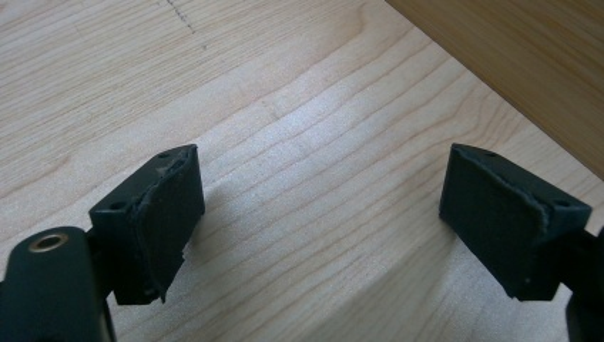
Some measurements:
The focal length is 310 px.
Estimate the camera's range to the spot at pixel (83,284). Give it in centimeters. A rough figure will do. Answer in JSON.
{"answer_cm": 5}
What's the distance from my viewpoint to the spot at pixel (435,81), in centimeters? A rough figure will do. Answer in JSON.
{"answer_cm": 12}
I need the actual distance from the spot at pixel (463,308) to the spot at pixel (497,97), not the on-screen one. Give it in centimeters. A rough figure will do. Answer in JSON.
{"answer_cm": 8}
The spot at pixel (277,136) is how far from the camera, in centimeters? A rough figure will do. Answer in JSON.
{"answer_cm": 11}
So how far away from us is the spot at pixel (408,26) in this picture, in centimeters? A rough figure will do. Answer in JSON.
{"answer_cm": 13}
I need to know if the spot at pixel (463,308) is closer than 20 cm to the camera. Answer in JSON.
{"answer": true}
